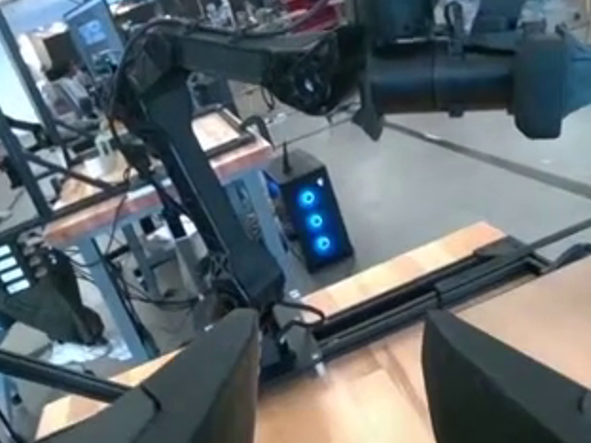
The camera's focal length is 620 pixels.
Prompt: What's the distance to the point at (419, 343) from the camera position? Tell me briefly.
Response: Roughly 0.8 m from the viewpoint.

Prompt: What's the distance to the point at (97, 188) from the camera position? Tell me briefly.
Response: Roughly 2.1 m from the viewpoint.

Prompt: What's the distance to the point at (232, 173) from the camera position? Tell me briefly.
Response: Roughly 2.0 m from the viewpoint.

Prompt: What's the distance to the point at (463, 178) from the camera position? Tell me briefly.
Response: Roughly 3.5 m from the viewpoint.

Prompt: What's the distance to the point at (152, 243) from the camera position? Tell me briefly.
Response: Roughly 3.2 m from the viewpoint.

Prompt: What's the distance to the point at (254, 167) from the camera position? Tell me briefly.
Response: Roughly 2.0 m from the viewpoint.

